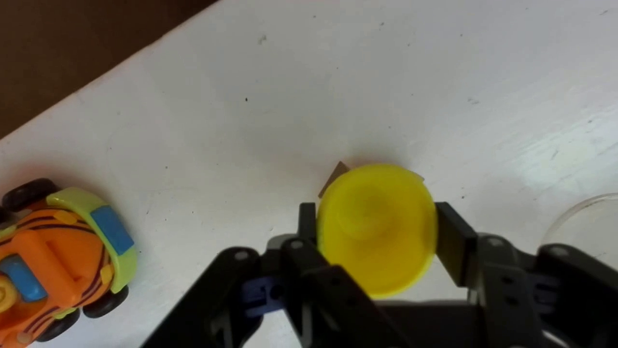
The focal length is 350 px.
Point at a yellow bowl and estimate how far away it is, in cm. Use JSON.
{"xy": [376, 211], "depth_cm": 17.8}
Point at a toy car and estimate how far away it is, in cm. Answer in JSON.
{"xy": [67, 248], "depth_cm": 19.8}
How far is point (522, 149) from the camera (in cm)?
22.2
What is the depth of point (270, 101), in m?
0.221
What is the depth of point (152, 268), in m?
0.255
